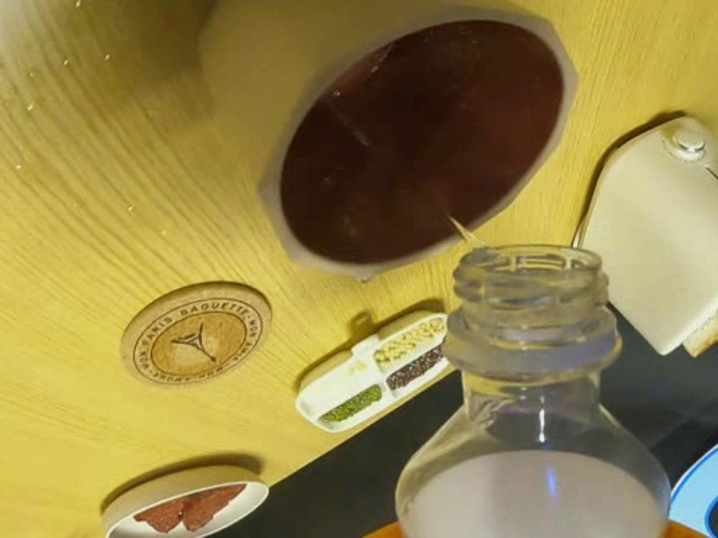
Work out how far the spot at (359, 385) is from the camera's viewpoint. (Unit: cm)
Answer:
40 cm from the camera.
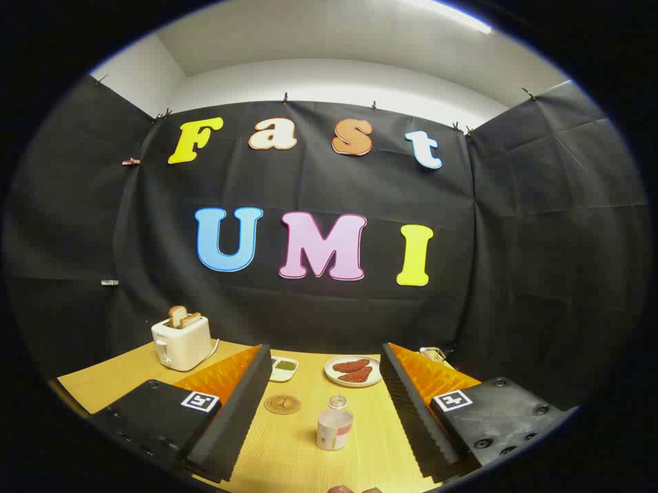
Work out how far the spot at (193, 132) is from the camera's viewpoint. (Unit: cm)
Answer:
95 cm from the camera.
